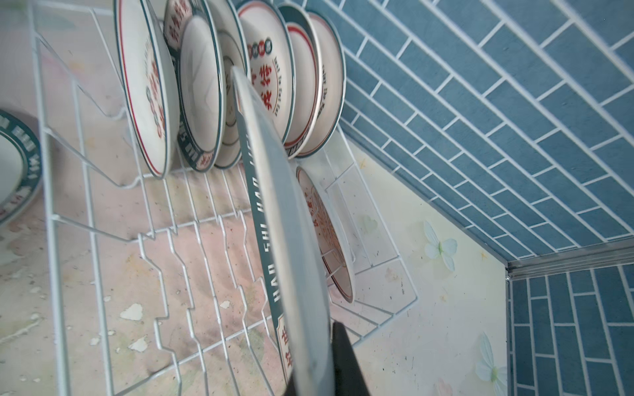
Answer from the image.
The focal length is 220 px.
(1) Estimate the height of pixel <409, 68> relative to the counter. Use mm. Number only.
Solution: 175
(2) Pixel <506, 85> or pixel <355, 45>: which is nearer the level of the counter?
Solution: pixel <355, 45>
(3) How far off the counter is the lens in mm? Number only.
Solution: 354
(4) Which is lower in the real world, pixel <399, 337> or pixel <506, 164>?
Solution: pixel <399, 337>
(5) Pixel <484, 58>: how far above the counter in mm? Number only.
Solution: 250
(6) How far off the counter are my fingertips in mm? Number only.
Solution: 255
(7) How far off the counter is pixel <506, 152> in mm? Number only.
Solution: 176
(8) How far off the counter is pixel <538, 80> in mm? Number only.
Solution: 273
